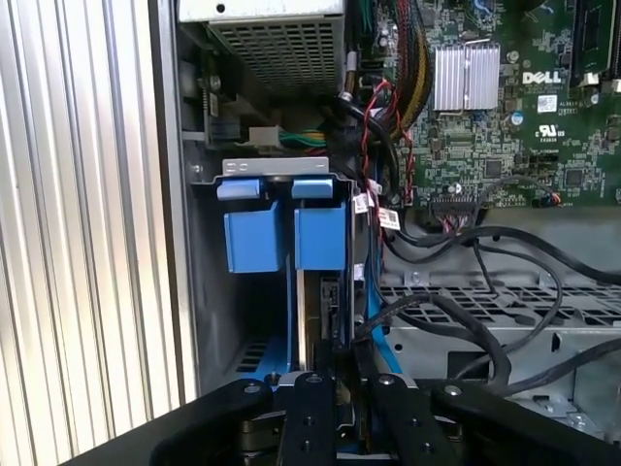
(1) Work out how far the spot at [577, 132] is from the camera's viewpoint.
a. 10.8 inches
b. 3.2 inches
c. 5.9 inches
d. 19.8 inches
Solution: a
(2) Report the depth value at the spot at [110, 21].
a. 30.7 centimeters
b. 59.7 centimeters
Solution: a
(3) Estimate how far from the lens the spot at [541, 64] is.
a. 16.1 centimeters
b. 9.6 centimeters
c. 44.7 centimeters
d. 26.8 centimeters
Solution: d
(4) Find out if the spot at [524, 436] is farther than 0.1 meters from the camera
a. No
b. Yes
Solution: a
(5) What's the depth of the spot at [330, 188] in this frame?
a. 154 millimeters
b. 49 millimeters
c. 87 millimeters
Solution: a
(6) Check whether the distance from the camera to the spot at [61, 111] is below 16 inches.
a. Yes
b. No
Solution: a
